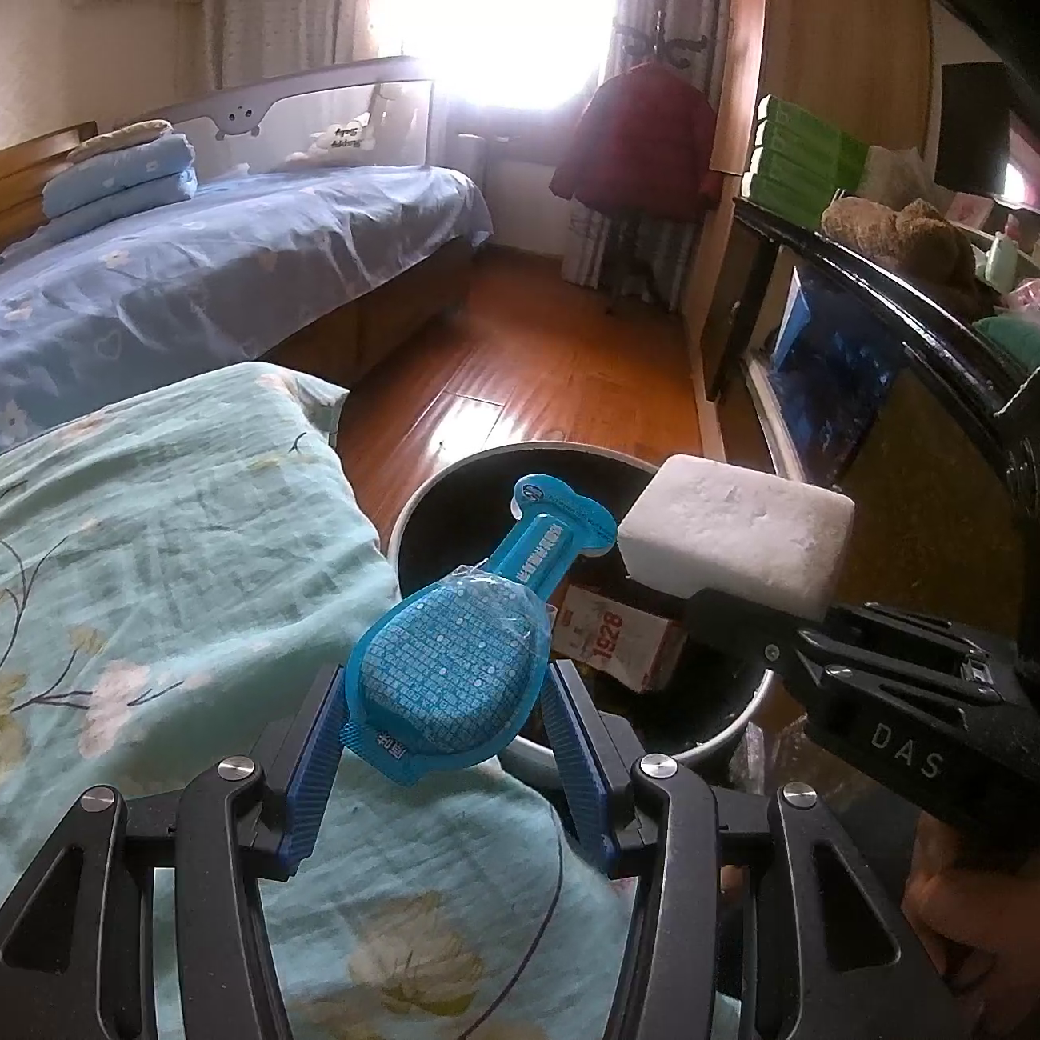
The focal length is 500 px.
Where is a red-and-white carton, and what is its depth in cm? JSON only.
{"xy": [610, 640], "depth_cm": 29.2}
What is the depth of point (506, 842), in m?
0.12
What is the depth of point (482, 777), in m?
0.14
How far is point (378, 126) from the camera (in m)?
1.23
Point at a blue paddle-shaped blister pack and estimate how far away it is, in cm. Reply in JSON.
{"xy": [454, 672], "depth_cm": 10.9}
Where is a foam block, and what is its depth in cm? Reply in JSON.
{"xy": [737, 536], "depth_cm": 13.8}
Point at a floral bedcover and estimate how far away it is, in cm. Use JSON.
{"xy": [81, 560], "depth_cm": 18.5}
